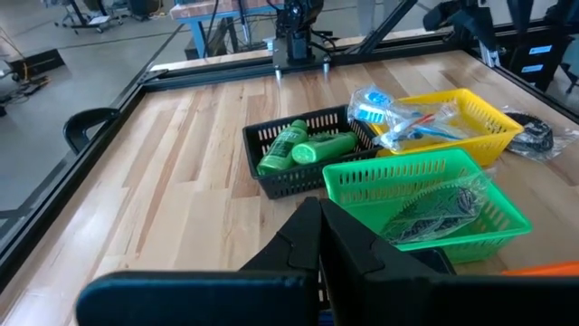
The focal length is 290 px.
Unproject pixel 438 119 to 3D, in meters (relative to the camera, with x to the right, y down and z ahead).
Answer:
(0.185, -0.059, 0.367)

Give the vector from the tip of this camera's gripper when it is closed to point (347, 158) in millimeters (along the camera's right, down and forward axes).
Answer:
(54, -27, 225)

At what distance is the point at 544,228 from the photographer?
11.51 inches

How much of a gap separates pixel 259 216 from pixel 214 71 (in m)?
0.47

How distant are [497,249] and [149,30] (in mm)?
5597

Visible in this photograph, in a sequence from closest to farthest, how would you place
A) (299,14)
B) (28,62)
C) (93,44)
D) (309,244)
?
(309,244), (299,14), (28,62), (93,44)

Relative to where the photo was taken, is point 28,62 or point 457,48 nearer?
point 457,48

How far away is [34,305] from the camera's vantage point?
0.29 m

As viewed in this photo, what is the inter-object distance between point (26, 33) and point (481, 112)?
6.39 metres

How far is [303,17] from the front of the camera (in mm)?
583

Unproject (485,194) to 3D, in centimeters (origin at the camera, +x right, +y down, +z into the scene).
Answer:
(17.8, 2.6, 26.7)

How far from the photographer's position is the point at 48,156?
2230 millimetres

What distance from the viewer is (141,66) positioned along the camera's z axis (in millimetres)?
3500

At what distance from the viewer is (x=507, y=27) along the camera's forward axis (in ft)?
2.19

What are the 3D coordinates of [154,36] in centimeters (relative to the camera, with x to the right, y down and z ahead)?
(-208.9, -196.4, 442.7)

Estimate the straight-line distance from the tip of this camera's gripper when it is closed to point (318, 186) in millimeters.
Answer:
258

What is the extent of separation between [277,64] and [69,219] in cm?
47.9

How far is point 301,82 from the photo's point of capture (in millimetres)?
622

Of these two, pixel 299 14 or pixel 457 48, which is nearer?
pixel 299 14

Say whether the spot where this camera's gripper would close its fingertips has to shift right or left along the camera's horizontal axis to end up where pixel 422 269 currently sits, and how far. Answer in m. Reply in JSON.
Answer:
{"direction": "right", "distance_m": 0.017}

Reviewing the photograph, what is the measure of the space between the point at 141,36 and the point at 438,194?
5.29 meters

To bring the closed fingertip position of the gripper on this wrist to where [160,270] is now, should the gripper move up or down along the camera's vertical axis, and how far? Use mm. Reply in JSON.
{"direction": "down", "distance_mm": 92}

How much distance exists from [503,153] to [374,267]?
0.42m

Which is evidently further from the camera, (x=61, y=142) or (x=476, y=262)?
(x=61, y=142)

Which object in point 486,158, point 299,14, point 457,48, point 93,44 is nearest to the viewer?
point 486,158

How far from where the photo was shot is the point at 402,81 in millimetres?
574

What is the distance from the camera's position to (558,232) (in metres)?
0.29
